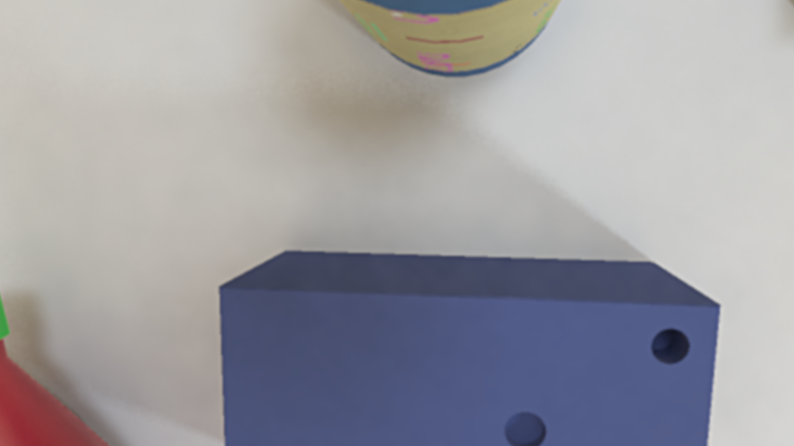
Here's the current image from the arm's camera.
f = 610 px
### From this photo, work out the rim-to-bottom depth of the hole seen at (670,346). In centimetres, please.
1

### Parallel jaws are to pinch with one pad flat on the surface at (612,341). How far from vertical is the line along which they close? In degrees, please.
0

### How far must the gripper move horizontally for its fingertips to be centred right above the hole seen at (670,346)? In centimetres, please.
5

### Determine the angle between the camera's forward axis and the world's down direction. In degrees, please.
10

